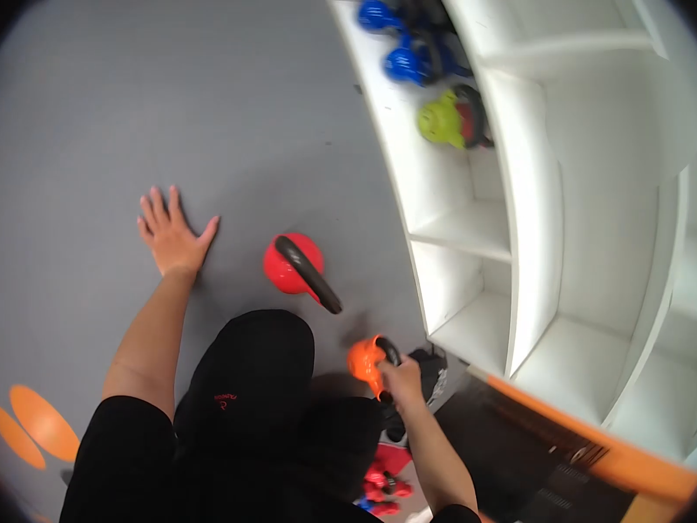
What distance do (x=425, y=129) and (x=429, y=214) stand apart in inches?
9.02

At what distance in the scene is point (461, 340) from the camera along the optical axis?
0.756 metres

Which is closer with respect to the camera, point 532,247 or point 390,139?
point 532,247

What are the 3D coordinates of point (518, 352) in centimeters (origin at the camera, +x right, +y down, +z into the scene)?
(39.9, 21.4, 51.2)

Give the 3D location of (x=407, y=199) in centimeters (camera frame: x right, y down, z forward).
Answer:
(14.8, -15.6, 65.4)

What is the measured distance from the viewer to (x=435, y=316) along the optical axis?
0.798 m

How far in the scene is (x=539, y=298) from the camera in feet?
1.687

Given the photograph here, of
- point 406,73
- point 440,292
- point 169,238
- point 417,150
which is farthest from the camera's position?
point 440,292

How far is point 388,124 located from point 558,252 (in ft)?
1.849

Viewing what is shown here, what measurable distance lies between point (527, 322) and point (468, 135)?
45.4cm

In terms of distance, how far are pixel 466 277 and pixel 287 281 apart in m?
0.610

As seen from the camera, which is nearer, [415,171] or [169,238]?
[169,238]

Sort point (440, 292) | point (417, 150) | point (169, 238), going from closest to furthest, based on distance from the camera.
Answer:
point (169, 238)
point (417, 150)
point (440, 292)

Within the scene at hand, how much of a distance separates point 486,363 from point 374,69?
0.832 m

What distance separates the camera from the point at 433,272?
0.742 meters

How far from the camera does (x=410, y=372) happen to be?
0.462 metres

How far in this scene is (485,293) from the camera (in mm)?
935

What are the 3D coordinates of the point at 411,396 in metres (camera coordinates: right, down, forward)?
(0.111, 0.239, 0.422)

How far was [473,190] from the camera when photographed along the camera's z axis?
2.608 ft

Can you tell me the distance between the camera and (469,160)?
74.7cm

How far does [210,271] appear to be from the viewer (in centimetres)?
47.5

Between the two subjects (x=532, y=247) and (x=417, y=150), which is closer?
(x=532, y=247)

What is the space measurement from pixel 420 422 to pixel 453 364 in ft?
2.494
